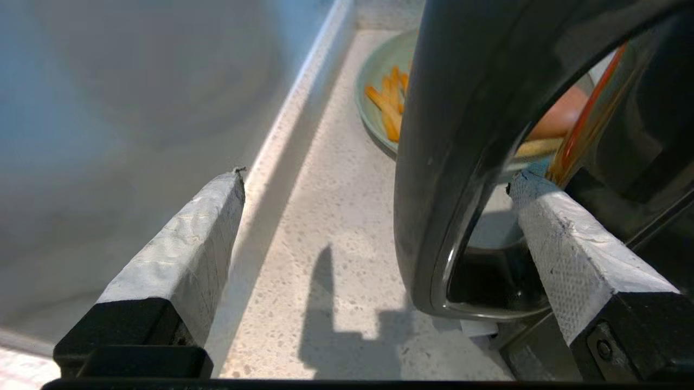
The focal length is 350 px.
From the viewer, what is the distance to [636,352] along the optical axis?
0.071 meters

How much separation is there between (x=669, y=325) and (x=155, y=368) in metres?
0.101

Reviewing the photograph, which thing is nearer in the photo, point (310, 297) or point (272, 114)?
point (310, 297)

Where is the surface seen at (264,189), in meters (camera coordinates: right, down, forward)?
(-0.059, -0.007, 0.250)

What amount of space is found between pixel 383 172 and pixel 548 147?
0.411 ft

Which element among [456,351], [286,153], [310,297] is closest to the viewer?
[456,351]

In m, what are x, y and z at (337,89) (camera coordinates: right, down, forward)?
(-0.010, -0.112, 0.359)

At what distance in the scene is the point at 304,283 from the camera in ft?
0.791

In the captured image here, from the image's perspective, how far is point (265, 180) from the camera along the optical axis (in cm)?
25.3

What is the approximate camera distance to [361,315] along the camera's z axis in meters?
0.224

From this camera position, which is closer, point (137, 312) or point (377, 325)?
point (137, 312)

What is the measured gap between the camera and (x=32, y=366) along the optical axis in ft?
0.578

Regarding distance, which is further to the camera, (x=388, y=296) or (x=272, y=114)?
(x=272, y=114)

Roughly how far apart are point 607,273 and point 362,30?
0.404 meters

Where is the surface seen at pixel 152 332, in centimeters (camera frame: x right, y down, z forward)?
(-4.0, 2.7, 7.0)

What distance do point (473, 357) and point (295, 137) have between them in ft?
0.663

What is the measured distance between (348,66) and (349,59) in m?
0.013

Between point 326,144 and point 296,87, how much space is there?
0.056 m

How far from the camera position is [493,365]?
0.199m

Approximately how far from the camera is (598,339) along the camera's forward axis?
0.267 feet

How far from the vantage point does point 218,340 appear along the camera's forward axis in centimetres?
20.8

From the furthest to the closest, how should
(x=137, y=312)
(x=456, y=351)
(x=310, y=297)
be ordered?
(x=310, y=297), (x=456, y=351), (x=137, y=312)

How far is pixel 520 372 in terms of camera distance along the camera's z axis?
18.9 cm
